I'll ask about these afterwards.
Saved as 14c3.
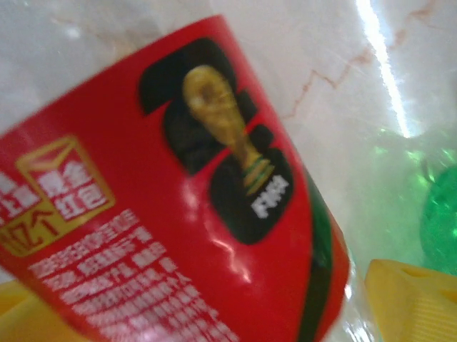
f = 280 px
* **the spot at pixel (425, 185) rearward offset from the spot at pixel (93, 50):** 3cm.
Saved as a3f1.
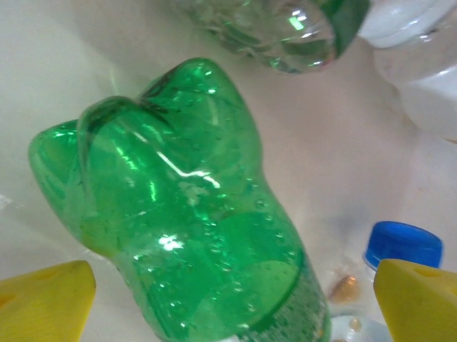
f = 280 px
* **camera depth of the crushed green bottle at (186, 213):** 7cm.
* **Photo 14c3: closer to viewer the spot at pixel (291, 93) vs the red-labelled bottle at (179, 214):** The red-labelled bottle at (179, 214).
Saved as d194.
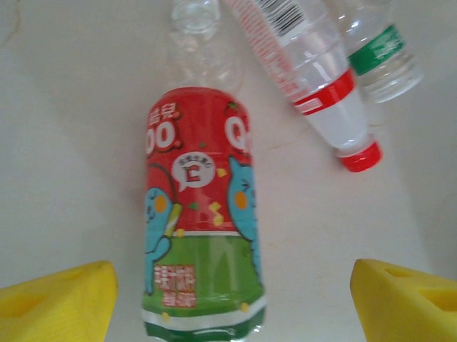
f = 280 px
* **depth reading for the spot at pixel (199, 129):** 14cm.
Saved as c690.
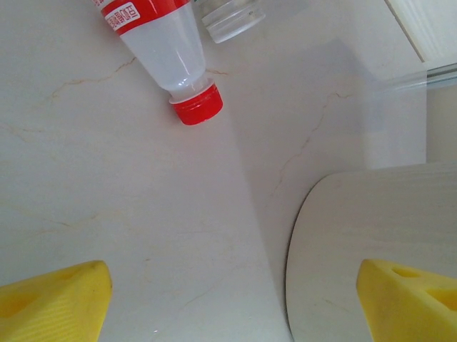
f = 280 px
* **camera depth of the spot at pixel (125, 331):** 16cm.
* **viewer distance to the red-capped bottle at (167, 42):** 14cm.
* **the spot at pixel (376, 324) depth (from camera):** 8cm.
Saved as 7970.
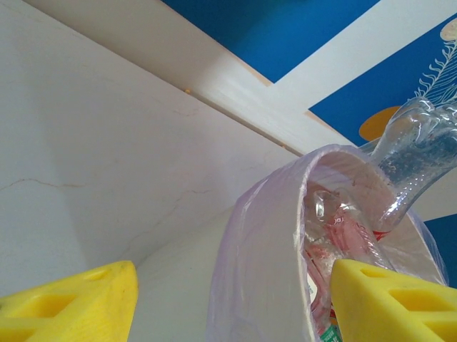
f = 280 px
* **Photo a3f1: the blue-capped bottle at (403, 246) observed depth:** 13cm.
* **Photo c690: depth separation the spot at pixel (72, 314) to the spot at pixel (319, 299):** 16cm.
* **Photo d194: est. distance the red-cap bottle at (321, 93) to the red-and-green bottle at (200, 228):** 13cm.
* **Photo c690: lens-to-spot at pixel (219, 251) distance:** 21cm.
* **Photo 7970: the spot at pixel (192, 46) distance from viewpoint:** 54cm.
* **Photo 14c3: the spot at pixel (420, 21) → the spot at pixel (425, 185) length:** 7cm.
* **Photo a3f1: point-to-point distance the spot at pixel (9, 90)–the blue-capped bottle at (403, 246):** 17cm.
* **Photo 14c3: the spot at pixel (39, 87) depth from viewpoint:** 9cm.
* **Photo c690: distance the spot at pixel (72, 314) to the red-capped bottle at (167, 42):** 13cm.
